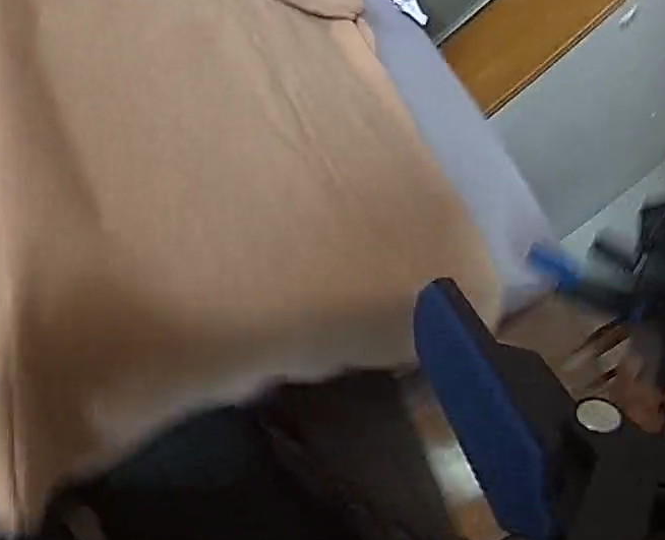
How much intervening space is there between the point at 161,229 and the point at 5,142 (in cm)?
6.3

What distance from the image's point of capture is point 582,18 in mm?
1773

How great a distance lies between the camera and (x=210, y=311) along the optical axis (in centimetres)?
20.6

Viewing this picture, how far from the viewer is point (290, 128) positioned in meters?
0.334

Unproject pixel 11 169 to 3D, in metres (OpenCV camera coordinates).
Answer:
(-0.090, -0.026, 0.158)

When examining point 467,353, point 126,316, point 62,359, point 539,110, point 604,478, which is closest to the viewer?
point 604,478

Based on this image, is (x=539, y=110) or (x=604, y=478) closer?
(x=604, y=478)

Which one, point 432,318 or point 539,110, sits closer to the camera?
point 432,318

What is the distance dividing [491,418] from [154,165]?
16.8 cm

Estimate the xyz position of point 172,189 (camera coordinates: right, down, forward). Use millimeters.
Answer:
(-58, -29, 222)

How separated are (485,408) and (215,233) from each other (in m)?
0.156

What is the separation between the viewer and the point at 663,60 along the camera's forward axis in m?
2.392

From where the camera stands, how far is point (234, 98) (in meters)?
0.302

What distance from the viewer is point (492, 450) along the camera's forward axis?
0.093 meters

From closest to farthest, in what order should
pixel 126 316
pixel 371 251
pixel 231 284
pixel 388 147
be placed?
pixel 126 316 → pixel 231 284 → pixel 371 251 → pixel 388 147

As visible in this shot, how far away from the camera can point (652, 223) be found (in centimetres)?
48.6

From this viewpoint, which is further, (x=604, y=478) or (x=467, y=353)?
(x=467, y=353)

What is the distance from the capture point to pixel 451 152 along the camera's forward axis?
63.0cm

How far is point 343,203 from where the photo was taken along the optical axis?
1.110 ft

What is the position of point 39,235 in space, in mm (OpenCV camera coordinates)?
(-80, -7, 158)

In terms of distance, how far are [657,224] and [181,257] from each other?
42.5 cm

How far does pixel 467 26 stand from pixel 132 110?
1.956 metres

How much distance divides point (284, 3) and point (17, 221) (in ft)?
1.161
